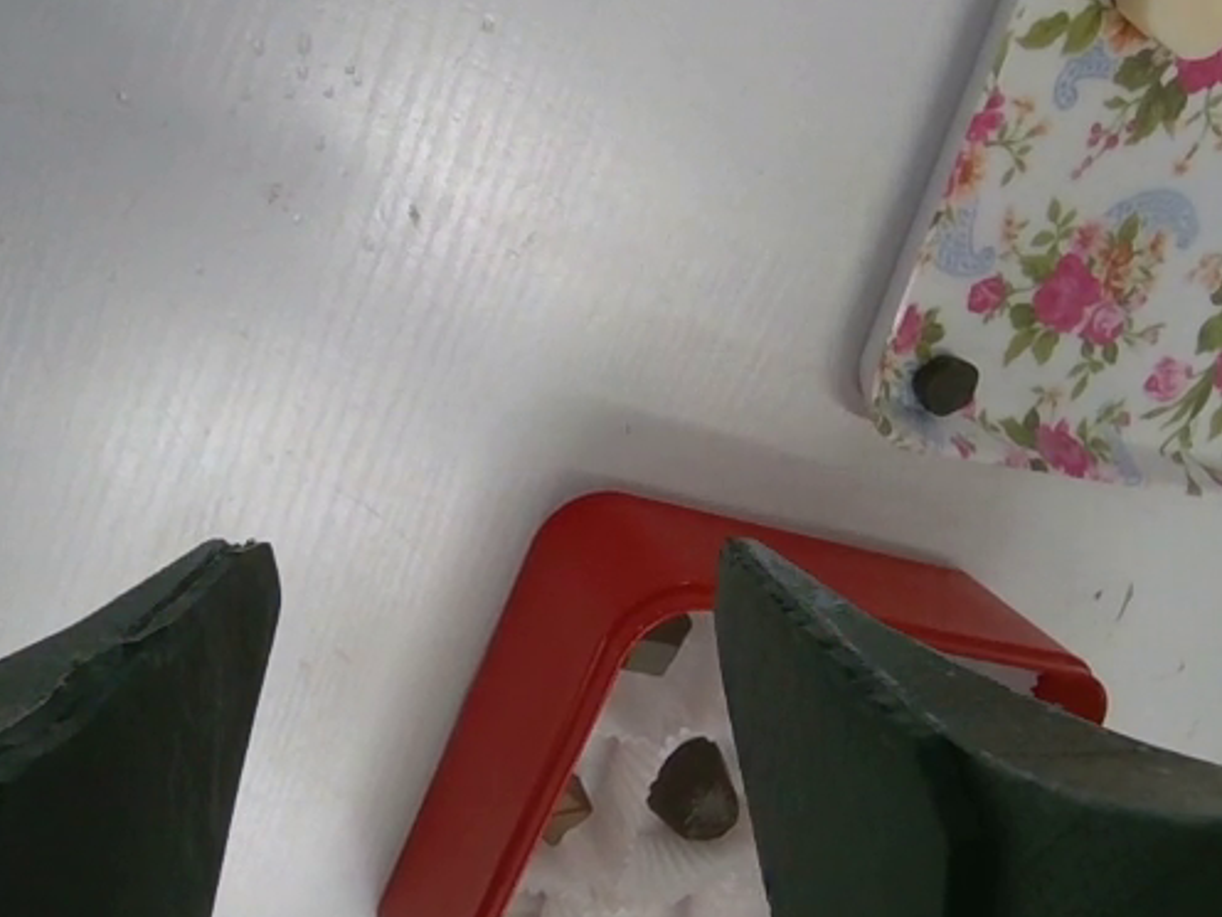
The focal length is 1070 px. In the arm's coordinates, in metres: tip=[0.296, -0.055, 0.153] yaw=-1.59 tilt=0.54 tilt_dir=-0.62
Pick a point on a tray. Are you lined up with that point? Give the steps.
Tray: at (1191, 228)
Where the gripper would land: (319, 275)
Gap right in the picture ≈ 0.274 m
Gap up in the picture ≈ -0.008 m (measured parallel to the ground, though from here the point appears above the landing spot)
Picture right, in the arm's axes = (cos(yaw), sin(yaw)) = (cos(-1.59), sin(-1.59)) = (-0.019, -1.000)
Picture up, in the arm's axes = (-sin(yaw), cos(yaw)) = (1.000, -0.019)
Move = gap right × picture right + gap up × picture up = 0.274 × (-0.019, -1.000) + (-0.008) × (1.000, -0.019) = (-0.013, -0.274) m
Target = tip + move = (0.296, -0.055) + (-0.013, -0.274) = (0.283, -0.329) m
Length of the move = √((-0.013)² + (-0.274)²) = 0.274 m
Lined up (within 0.02 m)? 0.274 ≥ 0.02, so no
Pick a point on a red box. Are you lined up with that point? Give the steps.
Red box: at (617, 573)
Where the gripper would land: (319, 275)
Gap right in the picture ≈ 0.065 m
Gap up in the picture ≈ -0.075 m
Picture right, in the arm's axes = (cos(yaw), sin(yaw)) = (cos(-1.59), sin(-1.59)) = (-0.019, -1.000)
Picture up, in the arm's axes = (-sin(yaw), cos(yaw)) = (1.000, -0.019)
Move = gap right × picture right + gap up × picture up = 0.065 × (-0.019, -1.000) + (-0.075) × (1.000, -0.019) = (-0.076, -0.064) m
Target = tip + move = (0.296, -0.055) + (-0.076, -0.064) = (0.220, -0.119) m
Length of the move = √((-0.076)² + (-0.064)²) = 0.099 m
Lined up (within 0.02 m)? 0.099 ≥ 0.02, so no
